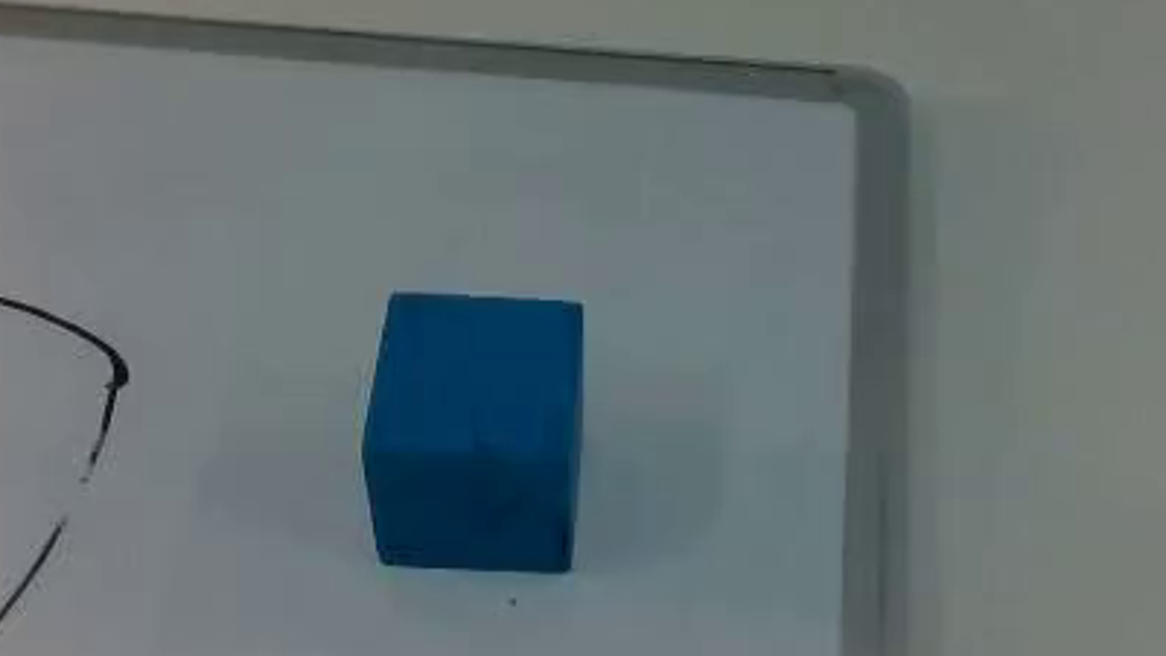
(1) Hey, how wide's the blue cube at column 473, row 435 in mm? Tell me briefly.
Solution: Somewhere near 50 mm.
(2) Tell me how far into the scene the blue cube at column 473, row 435 sits, measured from the camera. In mm, please. Tell me briefly.
Solution: Roughly 412 mm.
